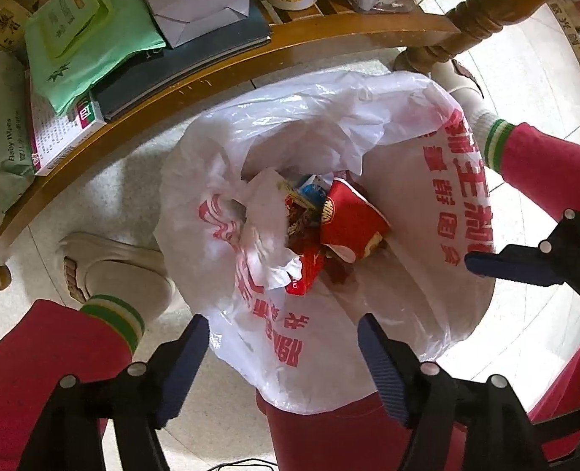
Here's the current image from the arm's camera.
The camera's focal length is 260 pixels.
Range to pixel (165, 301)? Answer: 32 cm
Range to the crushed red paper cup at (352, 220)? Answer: 29 cm
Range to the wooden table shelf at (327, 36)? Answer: 17 cm
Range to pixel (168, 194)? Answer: 13 cm
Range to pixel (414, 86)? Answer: 14 cm
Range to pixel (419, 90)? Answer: 14 cm
